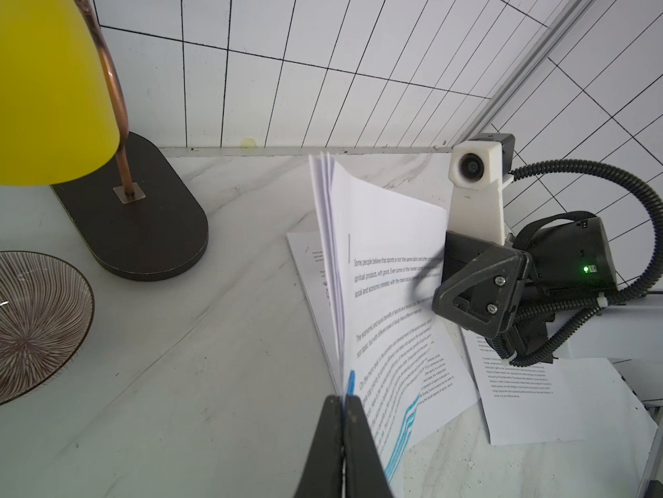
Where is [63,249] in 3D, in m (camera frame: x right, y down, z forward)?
(-0.278, 0.000, 0.297)

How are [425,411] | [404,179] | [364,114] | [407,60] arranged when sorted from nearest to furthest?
[425,411] → [407,60] → [364,114] → [404,179]

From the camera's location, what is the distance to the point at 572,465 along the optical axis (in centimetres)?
40.1

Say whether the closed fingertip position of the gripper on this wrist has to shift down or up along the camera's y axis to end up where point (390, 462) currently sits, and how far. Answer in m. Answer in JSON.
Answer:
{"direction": "down", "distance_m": 0.055}

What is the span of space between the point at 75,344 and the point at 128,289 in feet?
0.240

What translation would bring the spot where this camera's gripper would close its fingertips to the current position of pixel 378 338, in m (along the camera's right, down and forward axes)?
(0.020, -0.010, 0.039)

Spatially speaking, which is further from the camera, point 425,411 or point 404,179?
point 404,179

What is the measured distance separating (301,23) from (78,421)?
475 millimetres

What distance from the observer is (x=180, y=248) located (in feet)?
1.073

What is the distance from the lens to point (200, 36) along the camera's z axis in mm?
343

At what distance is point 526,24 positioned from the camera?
55.3cm

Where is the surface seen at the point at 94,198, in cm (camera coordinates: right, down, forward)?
(-26.3, -5.2, 31.7)

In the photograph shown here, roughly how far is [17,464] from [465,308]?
0.348 m

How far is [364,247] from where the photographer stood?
121mm

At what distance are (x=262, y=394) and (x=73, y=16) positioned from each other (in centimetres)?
30.0

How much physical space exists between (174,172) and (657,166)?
0.833 metres

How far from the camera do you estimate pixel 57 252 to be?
295mm

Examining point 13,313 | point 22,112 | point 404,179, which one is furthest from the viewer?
point 404,179

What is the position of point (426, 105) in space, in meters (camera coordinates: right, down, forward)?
(0.213, -0.299, 0.619)

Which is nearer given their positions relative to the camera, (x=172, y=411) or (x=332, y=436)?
(x=332, y=436)

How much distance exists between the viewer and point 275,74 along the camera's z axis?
0.418 m

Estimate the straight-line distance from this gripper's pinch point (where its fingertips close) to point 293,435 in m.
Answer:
0.239

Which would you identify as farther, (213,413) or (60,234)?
(60,234)

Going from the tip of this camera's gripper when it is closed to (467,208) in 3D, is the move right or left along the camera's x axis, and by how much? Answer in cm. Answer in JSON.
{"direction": "right", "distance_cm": 11.0}

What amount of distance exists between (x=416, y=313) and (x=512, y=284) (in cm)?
8.0

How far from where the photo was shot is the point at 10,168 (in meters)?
0.140

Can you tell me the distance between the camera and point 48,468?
22.0 cm
